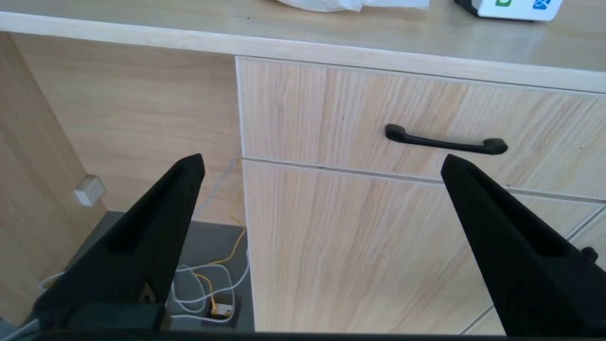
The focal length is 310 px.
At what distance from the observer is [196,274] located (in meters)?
1.161

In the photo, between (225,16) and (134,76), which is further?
(134,76)

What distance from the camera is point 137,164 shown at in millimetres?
1139

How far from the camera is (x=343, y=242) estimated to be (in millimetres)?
485

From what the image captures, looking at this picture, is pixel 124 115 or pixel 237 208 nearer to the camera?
pixel 124 115

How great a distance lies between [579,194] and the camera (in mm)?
376

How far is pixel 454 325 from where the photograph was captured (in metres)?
0.645

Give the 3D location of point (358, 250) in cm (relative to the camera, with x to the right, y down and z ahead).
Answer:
(8.4, 11.5, 49.6)

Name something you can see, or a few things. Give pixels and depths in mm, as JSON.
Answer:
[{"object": "drawers", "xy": [380, 113], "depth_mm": 323}]

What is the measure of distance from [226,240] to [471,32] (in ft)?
3.654

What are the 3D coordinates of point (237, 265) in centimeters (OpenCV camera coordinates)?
(-24.9, 33.2, 118.6)

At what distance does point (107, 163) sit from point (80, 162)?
0.093 metres

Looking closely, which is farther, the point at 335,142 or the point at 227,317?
the point at 227,317

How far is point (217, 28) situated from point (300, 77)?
0.290 feet

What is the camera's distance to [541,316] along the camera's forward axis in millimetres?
78

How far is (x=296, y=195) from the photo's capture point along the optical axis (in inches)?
16.56

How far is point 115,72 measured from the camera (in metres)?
0.896

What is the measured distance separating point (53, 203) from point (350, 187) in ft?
3.652
